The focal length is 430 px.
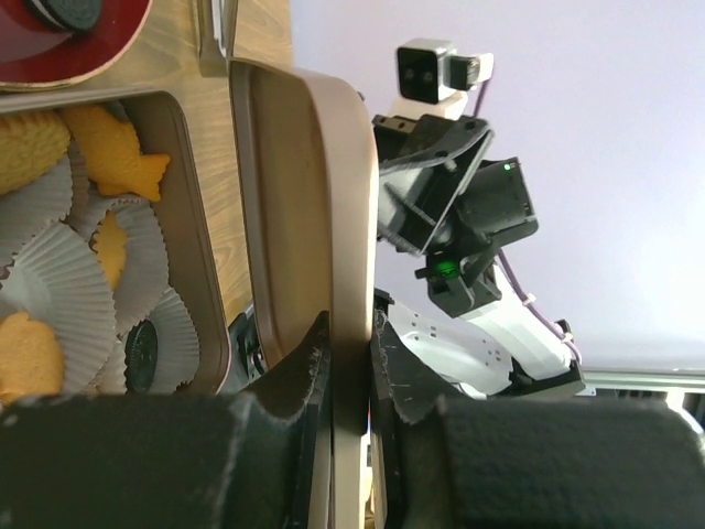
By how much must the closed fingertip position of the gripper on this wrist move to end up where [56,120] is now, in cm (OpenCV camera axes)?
(-11.6, -7.6, 1.8)

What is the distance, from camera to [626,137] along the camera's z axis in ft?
2.35

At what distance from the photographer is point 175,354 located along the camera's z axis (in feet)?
0.94

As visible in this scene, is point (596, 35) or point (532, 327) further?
point (596, 35)

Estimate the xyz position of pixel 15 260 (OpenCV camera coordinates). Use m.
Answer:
(-0.132, -0.003, 0.165)

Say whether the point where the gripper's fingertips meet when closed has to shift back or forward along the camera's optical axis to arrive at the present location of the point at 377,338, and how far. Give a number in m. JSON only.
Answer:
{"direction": "back", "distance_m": 0.040}

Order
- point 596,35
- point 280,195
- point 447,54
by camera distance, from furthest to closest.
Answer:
point 596,35 → point 447,54 → point 280,195

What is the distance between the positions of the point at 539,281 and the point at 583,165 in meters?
0.23

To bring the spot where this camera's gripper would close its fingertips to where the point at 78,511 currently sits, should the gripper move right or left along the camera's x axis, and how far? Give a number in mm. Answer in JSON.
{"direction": "left", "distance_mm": 17}

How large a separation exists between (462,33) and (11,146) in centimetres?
69.7

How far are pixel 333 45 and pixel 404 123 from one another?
476 mm

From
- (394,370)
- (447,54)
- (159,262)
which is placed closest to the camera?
(394,370)

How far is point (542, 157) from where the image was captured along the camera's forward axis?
746 mm

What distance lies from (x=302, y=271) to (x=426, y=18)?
25.76 inches

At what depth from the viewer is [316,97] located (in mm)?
105

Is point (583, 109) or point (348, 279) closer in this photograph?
point (348, 279)

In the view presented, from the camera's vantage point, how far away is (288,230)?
0.21 metres

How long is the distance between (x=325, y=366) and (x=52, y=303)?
0.17m

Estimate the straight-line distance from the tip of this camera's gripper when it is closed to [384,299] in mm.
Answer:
389

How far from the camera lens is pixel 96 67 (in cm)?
21.1

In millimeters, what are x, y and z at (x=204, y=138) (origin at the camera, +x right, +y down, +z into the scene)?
(-138, -117, 388)

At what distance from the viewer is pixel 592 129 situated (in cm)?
71.9

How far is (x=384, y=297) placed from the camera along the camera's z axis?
0.54 metres

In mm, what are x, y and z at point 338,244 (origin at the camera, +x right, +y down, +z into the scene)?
(-4, -6, 103)

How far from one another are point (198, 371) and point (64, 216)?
139 millimetres

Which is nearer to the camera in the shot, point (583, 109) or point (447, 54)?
point (447, 54)

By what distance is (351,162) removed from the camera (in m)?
0.10
